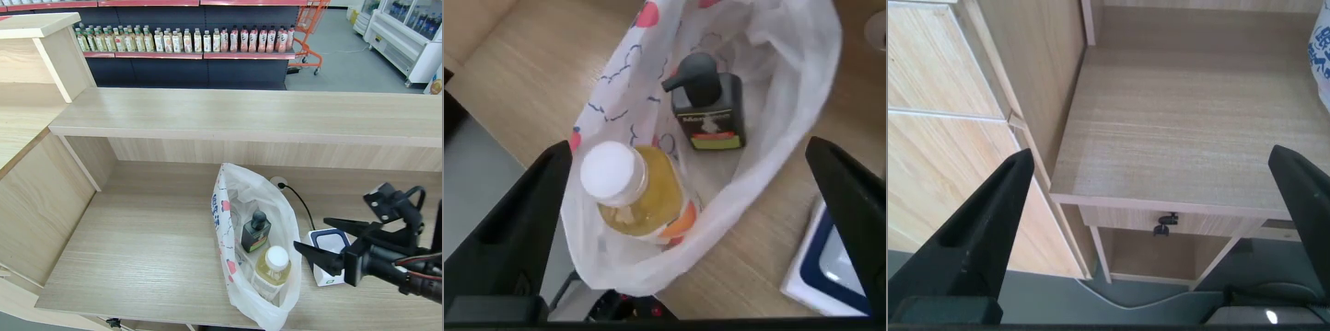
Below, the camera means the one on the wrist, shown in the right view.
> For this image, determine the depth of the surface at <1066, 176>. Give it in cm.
38.7
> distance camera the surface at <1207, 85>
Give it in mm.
469
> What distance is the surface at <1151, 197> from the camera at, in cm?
36.2
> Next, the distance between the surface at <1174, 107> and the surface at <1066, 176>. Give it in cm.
18.7
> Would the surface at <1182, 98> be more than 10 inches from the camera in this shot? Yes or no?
yes
